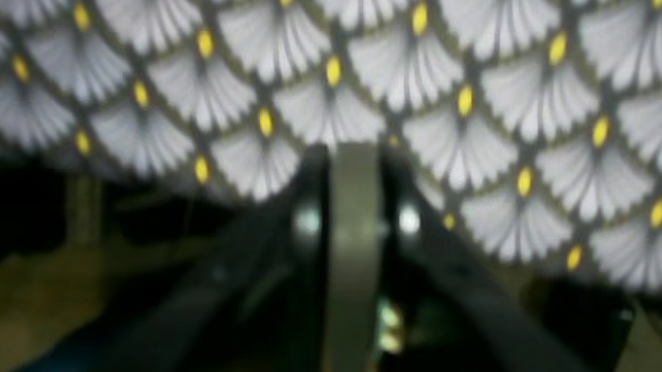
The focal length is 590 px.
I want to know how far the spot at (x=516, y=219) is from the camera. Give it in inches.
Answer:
~6.8 in
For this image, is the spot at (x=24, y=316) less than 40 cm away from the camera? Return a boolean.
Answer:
False
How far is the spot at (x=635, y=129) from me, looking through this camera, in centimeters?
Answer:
~16.1 cm
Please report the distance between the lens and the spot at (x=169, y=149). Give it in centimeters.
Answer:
~18.3 cm
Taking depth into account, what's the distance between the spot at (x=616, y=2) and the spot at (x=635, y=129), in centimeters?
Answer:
~3.5 cm
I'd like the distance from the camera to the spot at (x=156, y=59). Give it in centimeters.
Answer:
~17.8 cm
